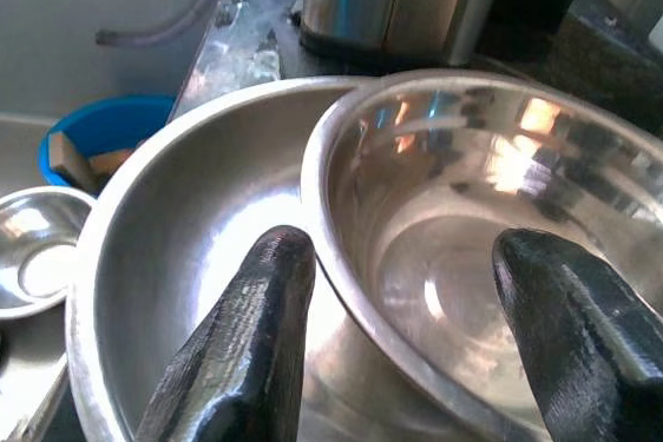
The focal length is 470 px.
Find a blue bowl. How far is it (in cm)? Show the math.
Location: (107, 125)
Edge pixels: (88, 105), (114, 148)
Size in the image = sqrt((114 - 88)^2 + (148 - 105)^2) = 50 px
Actual size: about 5.0 cm
Depth = focal length * actual size / size in the image = 470 * 5.0 / 50 = 47.0 cm
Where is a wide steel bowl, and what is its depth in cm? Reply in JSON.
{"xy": [425, 163], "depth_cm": 17.0}
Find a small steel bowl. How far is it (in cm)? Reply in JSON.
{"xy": [28, 229], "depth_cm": 41.2}
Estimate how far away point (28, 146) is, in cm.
50.9
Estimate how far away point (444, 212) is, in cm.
17.4
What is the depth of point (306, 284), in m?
0.087
